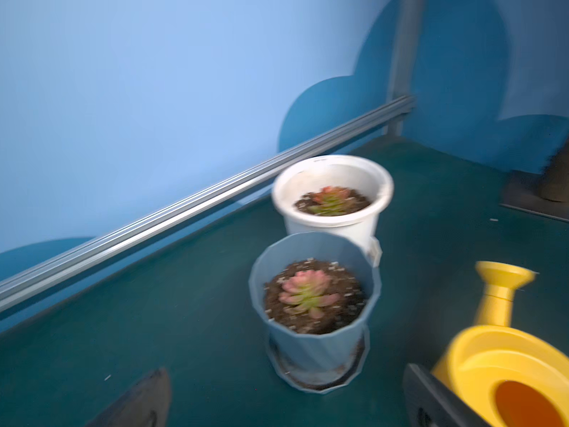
**You're looking through the wrist camera. How would you move to aim straight at the yellow watering can at pixel 515,379? Answer in meters. A rough figure will do. Just the number. Count left and up as positive.**
(-0.19, -0.10)

**Forward distance along the approach axis, fingertips to the white pot at pixel 354,172? Answer in meters. A rough figure will do. Just the number.**
0.31

**distance from camera to the yellow watering can at pixel 515,379? Answer in meters. A rough figure will do. Just the number.**
0.20

